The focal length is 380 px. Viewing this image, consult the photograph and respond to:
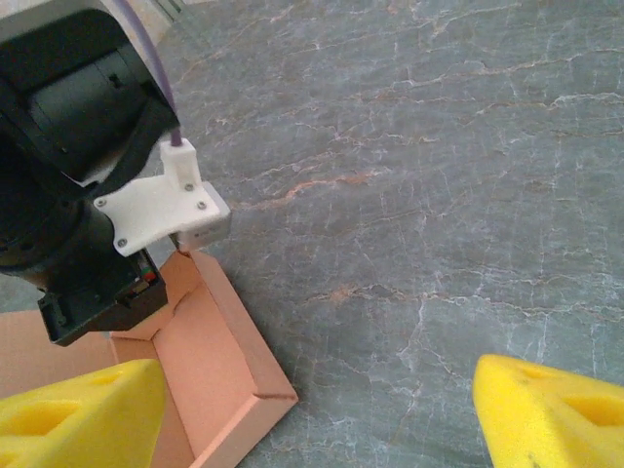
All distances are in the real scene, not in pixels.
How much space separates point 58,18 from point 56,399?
0.503ft

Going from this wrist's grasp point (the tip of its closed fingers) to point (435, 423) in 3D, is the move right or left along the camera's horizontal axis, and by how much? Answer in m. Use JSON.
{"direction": "right", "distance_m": 0.069}

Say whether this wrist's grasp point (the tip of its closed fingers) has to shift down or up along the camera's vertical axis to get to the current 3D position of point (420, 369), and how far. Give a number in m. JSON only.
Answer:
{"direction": "down", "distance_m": 0.050}

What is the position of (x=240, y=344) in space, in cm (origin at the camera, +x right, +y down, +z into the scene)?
(-5.0, 7.5, 25.2)

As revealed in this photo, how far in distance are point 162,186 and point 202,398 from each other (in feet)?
0.550

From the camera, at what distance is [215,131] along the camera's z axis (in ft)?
1.486

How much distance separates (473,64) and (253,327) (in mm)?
278

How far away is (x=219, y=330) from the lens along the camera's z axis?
31.5 cm

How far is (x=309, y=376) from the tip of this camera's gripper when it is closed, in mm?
187

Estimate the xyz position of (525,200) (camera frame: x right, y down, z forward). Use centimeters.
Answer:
(13.7, -2.0, 24.9)

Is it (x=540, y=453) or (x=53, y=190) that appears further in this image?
(x=53, y=190)

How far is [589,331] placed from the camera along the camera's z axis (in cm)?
20.3

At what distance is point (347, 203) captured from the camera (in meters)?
0.316

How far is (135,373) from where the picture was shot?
8.1 cm

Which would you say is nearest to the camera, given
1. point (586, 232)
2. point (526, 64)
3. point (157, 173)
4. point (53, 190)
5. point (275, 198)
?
point (53, 190)

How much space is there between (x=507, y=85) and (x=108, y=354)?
0.388 m

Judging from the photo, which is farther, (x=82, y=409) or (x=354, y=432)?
(x=354, y=432)

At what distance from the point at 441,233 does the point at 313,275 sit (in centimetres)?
10.2

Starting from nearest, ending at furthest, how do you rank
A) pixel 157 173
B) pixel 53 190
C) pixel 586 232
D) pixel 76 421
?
pixel 76 421
pixel 53 190
pixel 586 232
pixel 157 173

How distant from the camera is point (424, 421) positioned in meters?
0.222

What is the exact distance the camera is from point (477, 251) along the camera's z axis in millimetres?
249

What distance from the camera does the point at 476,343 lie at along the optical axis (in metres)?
0.227

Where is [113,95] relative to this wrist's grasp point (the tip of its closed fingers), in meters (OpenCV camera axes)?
(-0.090, -0.096, 0.075)

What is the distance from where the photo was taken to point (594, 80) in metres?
0.260

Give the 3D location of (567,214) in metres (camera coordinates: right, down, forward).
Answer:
(0.155, -0.010, 0.233)

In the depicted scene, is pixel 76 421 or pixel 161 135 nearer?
pixel 76 421

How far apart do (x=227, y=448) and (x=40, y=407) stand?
0.195m
